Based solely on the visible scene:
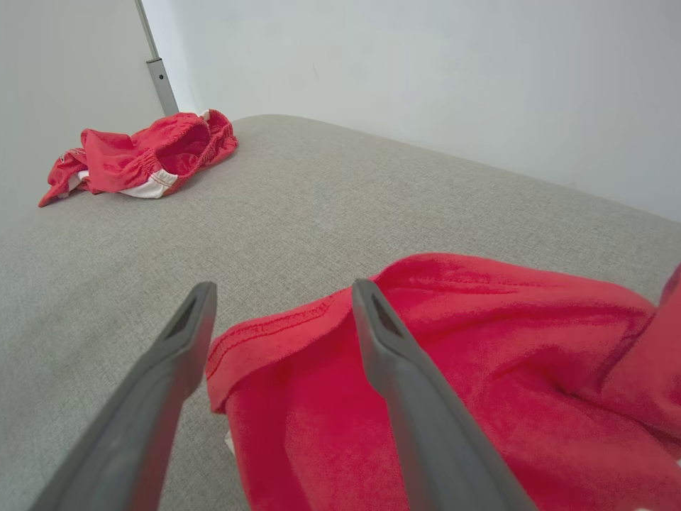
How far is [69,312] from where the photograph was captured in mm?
246

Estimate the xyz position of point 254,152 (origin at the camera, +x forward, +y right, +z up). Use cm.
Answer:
(42.0, -10.3, 12.4)

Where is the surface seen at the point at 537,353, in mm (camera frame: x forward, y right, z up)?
(155, 84, -42)

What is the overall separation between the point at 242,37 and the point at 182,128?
1.765 feet

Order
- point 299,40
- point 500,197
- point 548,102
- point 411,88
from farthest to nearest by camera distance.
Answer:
point 299,40, point 411,88, point 548,102, point 500,197

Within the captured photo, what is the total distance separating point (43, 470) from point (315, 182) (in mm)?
295

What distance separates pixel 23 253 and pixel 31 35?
786mm

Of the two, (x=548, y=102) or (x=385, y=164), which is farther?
(x=548, y=102)

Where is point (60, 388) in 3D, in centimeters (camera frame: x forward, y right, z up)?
(19.7, -18.2, -8.6)

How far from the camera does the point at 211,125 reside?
43.5 cm

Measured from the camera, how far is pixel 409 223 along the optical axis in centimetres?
27.5

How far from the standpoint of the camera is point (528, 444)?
0.14 m

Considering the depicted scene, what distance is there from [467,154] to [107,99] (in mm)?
951

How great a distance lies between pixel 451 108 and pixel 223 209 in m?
0.40

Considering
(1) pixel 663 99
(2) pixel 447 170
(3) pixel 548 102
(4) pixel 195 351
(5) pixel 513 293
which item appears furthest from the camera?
(3) pixel 548 102

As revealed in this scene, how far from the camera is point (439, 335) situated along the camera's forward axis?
16.6 centimetres

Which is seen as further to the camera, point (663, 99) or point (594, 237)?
point (663, 99)

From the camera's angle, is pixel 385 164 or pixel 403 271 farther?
pixel 385 164

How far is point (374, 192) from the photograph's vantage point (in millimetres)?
315

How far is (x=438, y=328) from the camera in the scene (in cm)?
16.3

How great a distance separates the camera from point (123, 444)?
0.180 ft

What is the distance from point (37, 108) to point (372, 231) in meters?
1.02

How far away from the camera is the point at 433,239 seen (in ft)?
0.84
